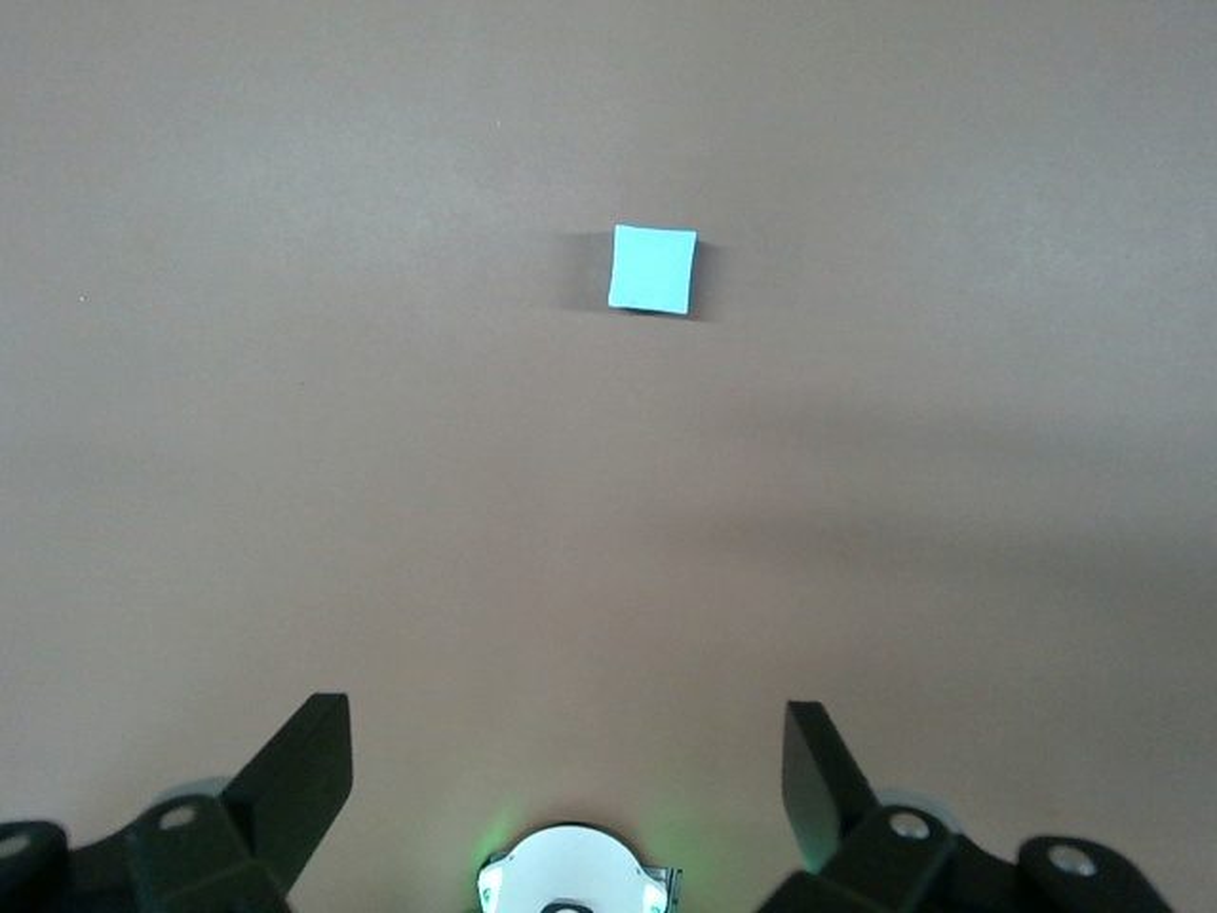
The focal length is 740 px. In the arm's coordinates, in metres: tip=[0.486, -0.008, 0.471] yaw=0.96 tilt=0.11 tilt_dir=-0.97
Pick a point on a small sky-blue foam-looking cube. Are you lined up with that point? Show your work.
Small sky-blue foam-looking cube: at (653, 257)
Going straight down, the gripper lands at: (623, 431)
Gap right in the picture ≈ 0.026 m
Gap up in the picture ≈ 0.138 m
Picture right, in the arm's axes = (cos(yaw), sin(yaw)) = (cos(0.96), sin(0.96)) = (0.574, 0.819)
Picture up, in the arm's axes = (-sin(yaw), cos(yaw)) = (-0.819, 0.574)
Move = gap right × picture right + gap up × picture up = 0.026 × (0.574, 0.819) + 0.138 × (-0.819, 0.574) = (-0.098, 0.101) m
Target = tip + move = (0.486, -0.008) + (-0.098, 0.101) = (0.388, 0.093) m
Length of the move = √((-0.098)² + 0.101²) = 0.141 m
Lined up (within 0.02 m)? 0.141 ≥ 0.02, so no
